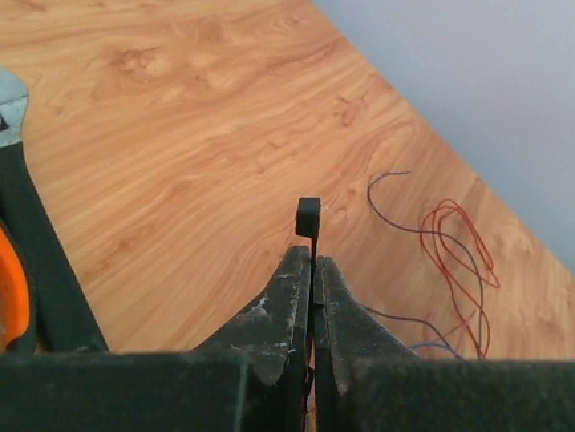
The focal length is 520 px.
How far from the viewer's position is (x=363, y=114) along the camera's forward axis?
0.565 m

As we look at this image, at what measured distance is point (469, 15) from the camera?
655mm

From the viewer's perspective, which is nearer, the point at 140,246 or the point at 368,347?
the point at 368,347

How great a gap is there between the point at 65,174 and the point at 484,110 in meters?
0.577

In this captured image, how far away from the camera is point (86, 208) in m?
0.287

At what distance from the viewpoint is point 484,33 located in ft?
2.151

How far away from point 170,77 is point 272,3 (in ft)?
0.821

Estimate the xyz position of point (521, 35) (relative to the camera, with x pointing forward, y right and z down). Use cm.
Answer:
(63.6, 29.8, -23.0)

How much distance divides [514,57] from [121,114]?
20.74 inches

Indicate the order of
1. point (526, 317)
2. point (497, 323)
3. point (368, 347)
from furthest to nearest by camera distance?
1. point (526, 317)
2. point (497, 323)
3. point (368, 347)

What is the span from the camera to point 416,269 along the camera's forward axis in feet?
1.475

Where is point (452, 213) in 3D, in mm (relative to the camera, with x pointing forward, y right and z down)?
(556, 179, -3)

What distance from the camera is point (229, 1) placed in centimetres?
52.8

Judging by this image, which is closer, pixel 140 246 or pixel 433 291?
pixel 140 246

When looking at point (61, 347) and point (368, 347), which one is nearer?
point (368, 347)

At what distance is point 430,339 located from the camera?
40.2cm

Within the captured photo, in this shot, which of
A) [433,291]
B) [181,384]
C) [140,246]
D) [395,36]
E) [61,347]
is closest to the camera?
[181,384]

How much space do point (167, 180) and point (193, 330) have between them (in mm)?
102

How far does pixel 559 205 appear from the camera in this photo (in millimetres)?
704

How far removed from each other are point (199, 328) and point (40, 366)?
25.7cm

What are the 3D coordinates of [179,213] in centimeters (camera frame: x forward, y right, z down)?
(32.4, -6.6, -0.2)

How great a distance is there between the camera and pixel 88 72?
0.347 m

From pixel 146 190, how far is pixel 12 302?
0.378ft
